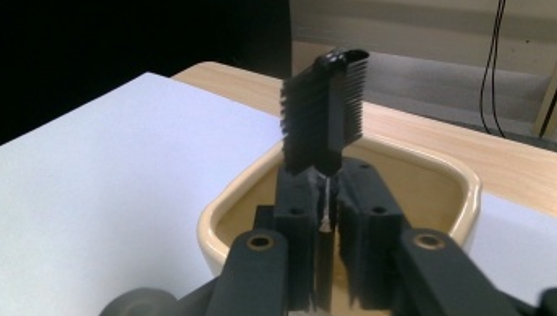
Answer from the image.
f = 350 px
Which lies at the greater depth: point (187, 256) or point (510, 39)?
point (510, 39)

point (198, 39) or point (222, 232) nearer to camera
point (222, 232)

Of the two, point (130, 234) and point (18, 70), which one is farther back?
point (18, 70)

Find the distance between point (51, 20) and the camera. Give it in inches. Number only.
34.7

